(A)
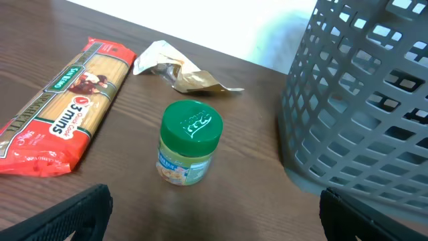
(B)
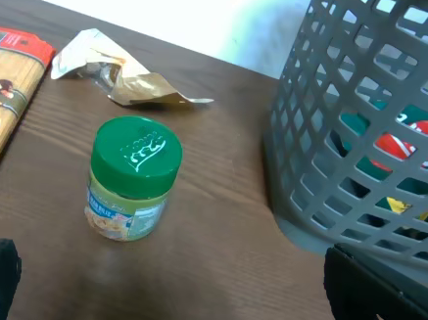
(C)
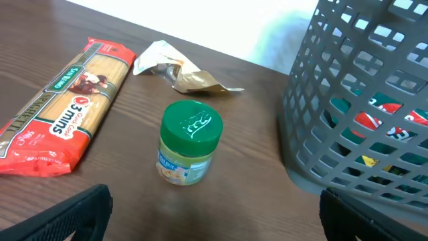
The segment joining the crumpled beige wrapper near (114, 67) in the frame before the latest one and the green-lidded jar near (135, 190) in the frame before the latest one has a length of 234 mm.
